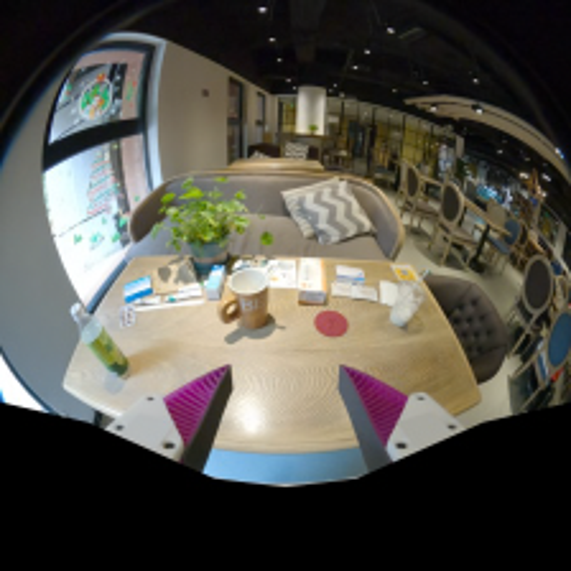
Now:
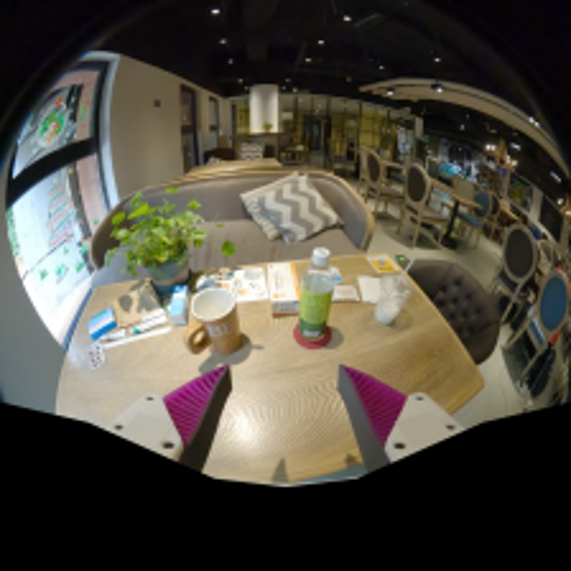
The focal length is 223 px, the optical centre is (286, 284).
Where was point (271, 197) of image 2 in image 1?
[310, 198]
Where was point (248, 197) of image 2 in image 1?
[289, 195]
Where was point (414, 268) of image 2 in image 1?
[433, 281]
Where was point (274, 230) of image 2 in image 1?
[309, 229]
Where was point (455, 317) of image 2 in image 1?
[467, 335]
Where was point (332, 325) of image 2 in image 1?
[350, 318]
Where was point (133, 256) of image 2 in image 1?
[179, 232]
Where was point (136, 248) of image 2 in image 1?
[183, 226]
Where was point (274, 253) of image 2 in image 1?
[307, 250]
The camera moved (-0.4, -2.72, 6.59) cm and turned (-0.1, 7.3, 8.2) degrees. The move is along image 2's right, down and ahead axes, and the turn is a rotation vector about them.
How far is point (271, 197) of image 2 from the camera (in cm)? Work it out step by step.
Same point in image 1: (310, 198)
Lens distortion: small
Corrected for the turn = (310, 198) rotated by (0.1, -7.3, -8.2) degrees = (269, 197)
Disparity in x = 269 - 271 = -2 px, too small to triangulate
Estimated depth ≈ 131.1 cm
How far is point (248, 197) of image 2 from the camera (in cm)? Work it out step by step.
Same point in image 1: (289, 195)
Lens distortion: small
Corrected for the turn = (289, 195) rotated by (0.1, -7.3, -8.2) degrees = (248, 196)
Disparity in y = 196 - 197 = -1 px, too small to triangulate
Estimated depth ≈ 140.1 cm
